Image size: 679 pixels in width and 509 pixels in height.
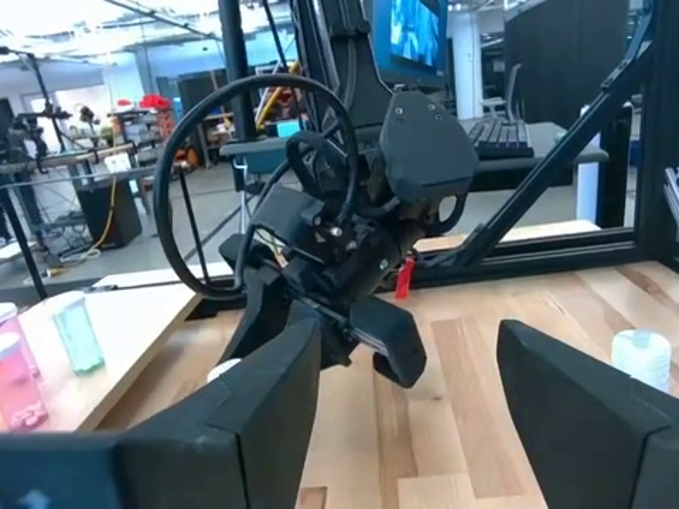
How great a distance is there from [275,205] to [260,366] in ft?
0.751

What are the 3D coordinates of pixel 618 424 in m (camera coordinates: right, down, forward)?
(0.039, 0.024, 0.060)

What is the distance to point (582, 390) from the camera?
6.9 centimetres

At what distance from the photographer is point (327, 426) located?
0.338 m

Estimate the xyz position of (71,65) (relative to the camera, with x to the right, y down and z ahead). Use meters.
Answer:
(-2.357, -1.666, 4.178)

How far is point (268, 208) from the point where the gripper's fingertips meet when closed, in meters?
0.210

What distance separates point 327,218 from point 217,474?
0.245m

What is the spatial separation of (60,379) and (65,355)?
44 mm

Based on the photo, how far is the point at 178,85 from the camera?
169.16 inches

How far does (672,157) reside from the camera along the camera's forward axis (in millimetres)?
469

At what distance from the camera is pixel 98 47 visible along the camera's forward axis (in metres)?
4.232

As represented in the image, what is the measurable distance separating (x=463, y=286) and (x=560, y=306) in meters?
0.112

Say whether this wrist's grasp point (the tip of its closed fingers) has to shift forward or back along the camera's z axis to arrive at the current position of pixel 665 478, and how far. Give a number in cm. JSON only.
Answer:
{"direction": "back", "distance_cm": 5.6}

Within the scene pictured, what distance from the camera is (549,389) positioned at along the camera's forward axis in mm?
79

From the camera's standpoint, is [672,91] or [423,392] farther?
[672,91]

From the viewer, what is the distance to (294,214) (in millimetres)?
290

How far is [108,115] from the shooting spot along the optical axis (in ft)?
13.963

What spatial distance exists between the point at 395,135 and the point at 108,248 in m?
3.995

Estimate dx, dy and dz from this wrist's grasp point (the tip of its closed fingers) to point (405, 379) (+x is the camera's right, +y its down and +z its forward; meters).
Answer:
(0.025, 0.060, 0.181)

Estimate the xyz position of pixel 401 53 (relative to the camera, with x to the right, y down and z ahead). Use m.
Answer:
(0.133, -0.431, 0.974)

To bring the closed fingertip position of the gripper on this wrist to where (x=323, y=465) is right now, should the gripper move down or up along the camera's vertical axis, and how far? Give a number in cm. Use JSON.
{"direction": "down", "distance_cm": 12.0}

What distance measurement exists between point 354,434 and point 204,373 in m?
0.176

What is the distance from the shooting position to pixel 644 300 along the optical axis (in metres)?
0.432

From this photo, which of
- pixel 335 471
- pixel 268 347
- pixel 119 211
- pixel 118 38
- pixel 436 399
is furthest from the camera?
pixel 118 38

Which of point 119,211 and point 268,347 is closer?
point 268,347

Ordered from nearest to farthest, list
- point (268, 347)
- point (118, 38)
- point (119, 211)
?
point (268, 347) < point (119, 211) < point (118, 38)

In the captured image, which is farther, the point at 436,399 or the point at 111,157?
the point at 111,157
